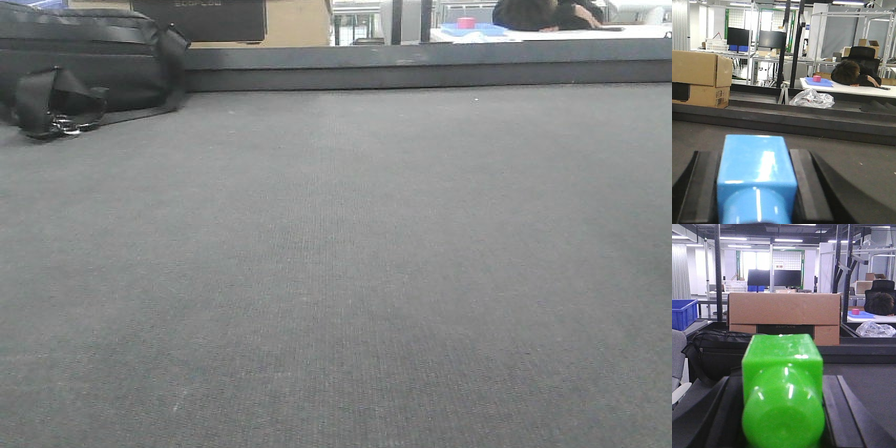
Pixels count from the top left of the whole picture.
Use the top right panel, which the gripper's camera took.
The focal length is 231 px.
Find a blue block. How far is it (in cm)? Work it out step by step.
Position in the image: (757, 173)
Opposite edges: (717, 179), (796, 179)
Size in pixels = 796 - 717 = 79 px
Physical size: about 2.9 cm
Distance = focal length * physical size / size in pixels = 231 * 2.9 / 79 = 8.5 cm
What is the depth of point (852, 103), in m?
1.681
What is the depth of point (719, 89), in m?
0.988
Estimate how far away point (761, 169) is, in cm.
8.9
